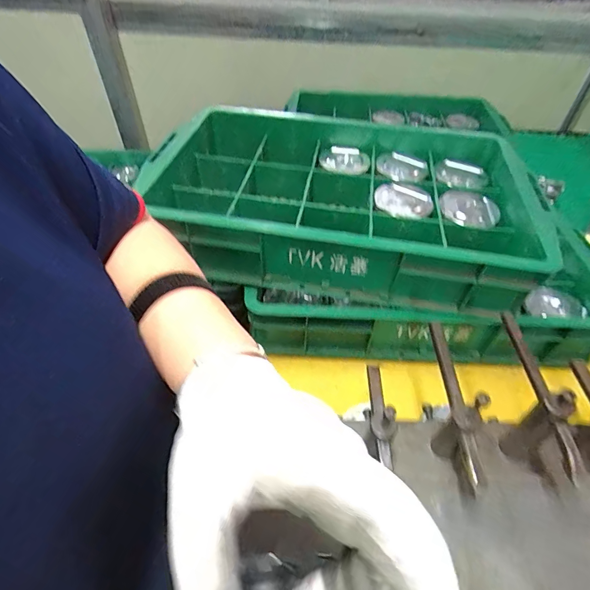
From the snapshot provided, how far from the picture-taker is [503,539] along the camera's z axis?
0.27 meters

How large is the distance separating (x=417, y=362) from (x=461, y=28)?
1020 mm

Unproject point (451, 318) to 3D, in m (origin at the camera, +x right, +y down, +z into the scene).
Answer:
(0.199, 0.030, 0.478)

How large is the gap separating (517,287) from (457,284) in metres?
0.06

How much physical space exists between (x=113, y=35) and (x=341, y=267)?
3.752 feet

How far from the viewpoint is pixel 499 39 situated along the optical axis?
1.02 metres

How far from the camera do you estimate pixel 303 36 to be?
3.969ft

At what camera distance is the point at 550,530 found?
0.28m

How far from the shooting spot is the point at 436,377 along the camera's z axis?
533 millimetres

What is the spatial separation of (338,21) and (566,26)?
73.6cm

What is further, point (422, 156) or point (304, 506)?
point (422, 156)

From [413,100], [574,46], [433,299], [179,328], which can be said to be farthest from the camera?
[574,46]

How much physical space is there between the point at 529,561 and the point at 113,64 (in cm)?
142.8

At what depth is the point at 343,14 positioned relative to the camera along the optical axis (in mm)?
1109

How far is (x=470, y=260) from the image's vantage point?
0.41 metres

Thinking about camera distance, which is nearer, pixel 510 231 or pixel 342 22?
pixel 510 231

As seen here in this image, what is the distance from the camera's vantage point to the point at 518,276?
0.41 m

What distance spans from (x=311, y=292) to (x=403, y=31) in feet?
3.00

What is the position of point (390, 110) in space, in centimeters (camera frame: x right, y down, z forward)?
(25.6, -49.8, 101.3)

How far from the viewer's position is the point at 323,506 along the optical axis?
0.479 ft

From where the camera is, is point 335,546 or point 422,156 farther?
point 422,156

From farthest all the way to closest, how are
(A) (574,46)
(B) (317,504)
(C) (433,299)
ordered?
(A) (574,46), (C) (433,299), (B) (317,504)

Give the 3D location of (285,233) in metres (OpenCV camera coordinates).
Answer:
(-0.011, -0.070, 0.428)
